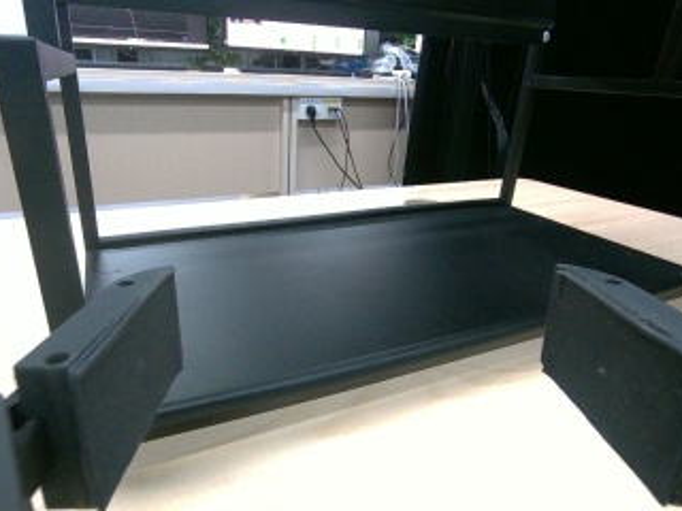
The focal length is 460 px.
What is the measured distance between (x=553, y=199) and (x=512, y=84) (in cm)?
93.1

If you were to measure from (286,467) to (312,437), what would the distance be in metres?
0.016

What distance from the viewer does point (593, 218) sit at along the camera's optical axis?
448mm

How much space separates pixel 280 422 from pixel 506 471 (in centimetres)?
7.9

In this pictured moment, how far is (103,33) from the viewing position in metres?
1.595

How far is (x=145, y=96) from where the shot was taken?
132.5 cm

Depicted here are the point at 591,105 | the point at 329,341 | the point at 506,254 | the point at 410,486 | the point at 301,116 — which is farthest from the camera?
the point at 301,116

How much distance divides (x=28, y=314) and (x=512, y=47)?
1.348 metres

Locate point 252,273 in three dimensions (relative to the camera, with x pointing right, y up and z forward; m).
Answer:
(-0.050, -0.010, 0.260)

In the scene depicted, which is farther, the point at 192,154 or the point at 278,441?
the point at 192,154

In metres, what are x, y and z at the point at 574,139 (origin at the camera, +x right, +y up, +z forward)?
(0.574, 0.286, 1.159)

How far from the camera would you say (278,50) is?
70.96 inches

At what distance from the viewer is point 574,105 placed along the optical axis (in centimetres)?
115.2

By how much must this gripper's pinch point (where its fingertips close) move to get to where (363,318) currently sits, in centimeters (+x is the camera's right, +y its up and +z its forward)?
(0.5, -2.2, 11.0)

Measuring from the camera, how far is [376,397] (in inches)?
7.27

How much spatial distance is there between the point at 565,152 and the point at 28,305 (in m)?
1.226

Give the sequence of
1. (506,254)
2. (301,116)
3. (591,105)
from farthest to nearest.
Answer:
(301,116)
(591,105)
(506,254)

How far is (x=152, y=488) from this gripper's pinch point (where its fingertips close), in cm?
9.1

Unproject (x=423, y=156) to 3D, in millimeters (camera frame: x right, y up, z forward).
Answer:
(255, 310, 1461)

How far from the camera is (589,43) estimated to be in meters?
1.111

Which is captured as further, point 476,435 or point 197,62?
point 197,62

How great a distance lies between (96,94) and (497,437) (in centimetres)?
141.8

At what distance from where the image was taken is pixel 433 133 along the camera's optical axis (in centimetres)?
143.8

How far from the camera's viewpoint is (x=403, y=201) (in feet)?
1.569

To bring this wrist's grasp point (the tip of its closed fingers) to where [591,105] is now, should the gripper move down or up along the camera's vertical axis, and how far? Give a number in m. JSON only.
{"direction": "up", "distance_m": 0.364}

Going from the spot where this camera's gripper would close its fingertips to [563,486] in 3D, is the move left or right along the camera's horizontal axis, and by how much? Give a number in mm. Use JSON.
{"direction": "right", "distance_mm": 66}

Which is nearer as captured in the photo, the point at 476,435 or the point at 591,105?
the point at 476,435
